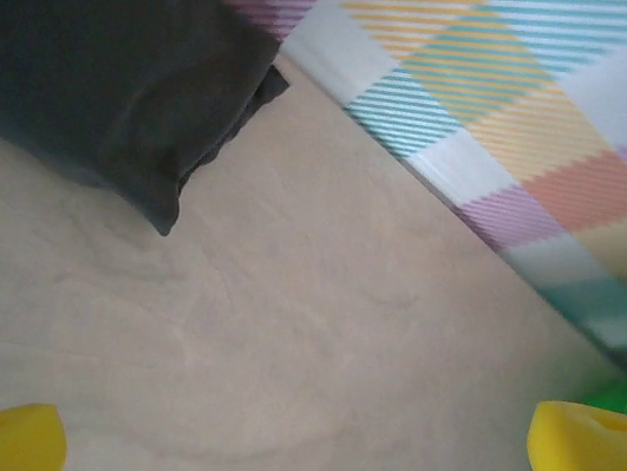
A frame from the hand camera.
what is distance of the folded black t-shirt @ (98,74) to the camera
Measure in inches. Roughly is fine. Reply in plain English.
Answer: In camera coordinates, the folded black t-shirt @ (98,74) has a depth of 12 inches.
Could you check if the checked wall @ (535,98) is closer to the camera than 11 inches? (yes/no)
Answer: no
Which object has the greater depth, the spot at pixel (45,370) or the spot at pixel (6,463)? Reply in plain English.
Answer: Between the spot at pixel (45,370) and the spot at pixel (6,463), the greater distance from the camera belongs to the spot at pixel (45,370).
Camera-to-spot at pixel (618,204) range (inches)? Roughly is fine. Reply in plain English.
Answer: The z-distance from the camera to the spot at pixel (618,204) is 17 inches.
